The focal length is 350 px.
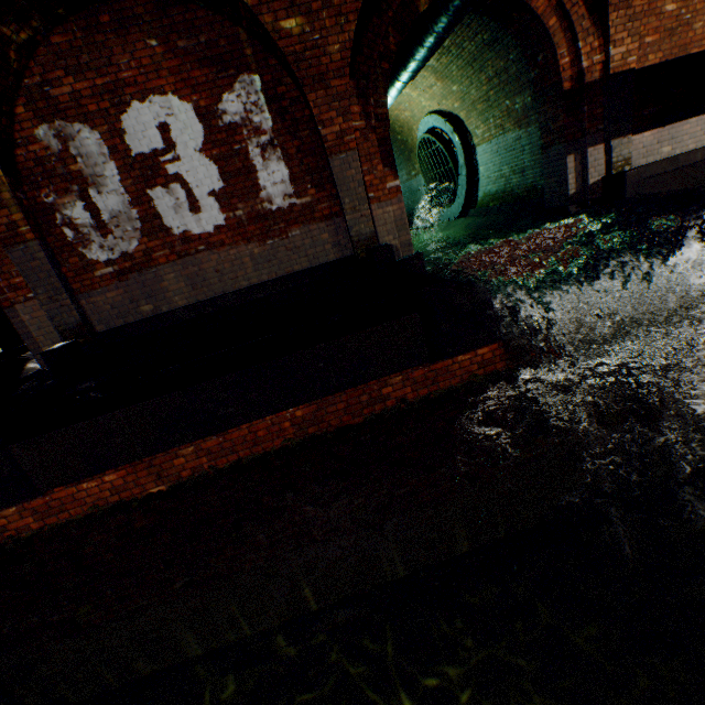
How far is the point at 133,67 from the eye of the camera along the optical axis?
4.99 meters

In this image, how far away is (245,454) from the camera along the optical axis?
464cm

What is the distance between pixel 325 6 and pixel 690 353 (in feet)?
23.8

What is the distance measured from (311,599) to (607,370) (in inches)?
234

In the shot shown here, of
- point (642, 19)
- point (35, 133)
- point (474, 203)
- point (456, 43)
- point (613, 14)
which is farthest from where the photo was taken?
point (474, 203)

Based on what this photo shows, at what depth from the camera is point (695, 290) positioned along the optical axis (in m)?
5.13

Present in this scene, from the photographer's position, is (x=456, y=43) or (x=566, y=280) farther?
(x=456, y=43)

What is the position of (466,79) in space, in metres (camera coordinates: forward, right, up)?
(9.02, 2.92, 6.98)

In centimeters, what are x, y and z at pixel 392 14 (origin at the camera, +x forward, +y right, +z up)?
(525, 60, 502)

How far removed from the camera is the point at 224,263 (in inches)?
235

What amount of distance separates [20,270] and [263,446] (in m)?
4.61

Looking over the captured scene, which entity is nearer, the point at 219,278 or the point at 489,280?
the point at 489,280

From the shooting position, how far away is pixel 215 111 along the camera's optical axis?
209 inches

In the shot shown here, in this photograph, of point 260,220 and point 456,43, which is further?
point 456,43

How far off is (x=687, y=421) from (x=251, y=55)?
904cm

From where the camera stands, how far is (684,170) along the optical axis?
6648mm

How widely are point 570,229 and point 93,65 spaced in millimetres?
8119

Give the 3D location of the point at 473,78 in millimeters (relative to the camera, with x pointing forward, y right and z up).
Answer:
(8828, 3021, 6856)

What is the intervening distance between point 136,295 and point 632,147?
9.38 meters

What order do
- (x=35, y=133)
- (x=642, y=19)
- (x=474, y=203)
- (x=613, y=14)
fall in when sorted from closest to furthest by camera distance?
(x=35, y=133), (x=613, y=14), (x=642, y=19), (x=474, y=203)

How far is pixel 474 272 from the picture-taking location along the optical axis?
5.82 meters

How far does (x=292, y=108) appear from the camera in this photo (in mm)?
5477

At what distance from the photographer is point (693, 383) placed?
224 inches
